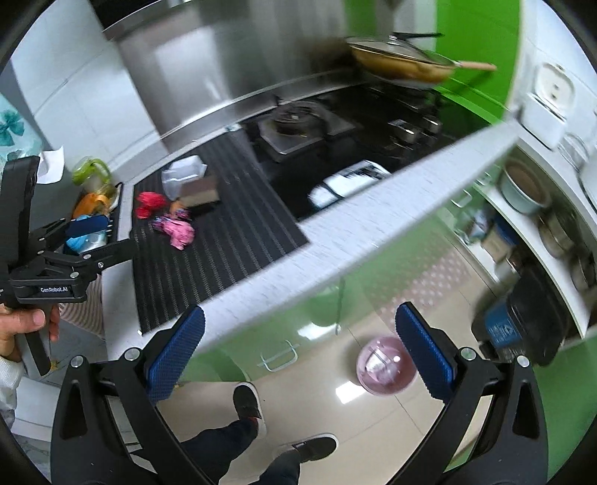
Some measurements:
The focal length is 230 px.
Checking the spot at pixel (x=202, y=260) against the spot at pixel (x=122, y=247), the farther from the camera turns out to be the spot at pixel (x=202, y=260).
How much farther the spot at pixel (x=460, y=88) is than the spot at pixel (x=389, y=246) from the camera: 22.5 centimetres.
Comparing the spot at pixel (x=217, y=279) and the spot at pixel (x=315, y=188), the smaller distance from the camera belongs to the spot at pixel (x=217, y=279).
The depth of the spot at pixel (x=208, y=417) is 79.9 centimetres.
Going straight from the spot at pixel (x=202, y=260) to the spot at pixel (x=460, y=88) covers 100.2 centimetres.
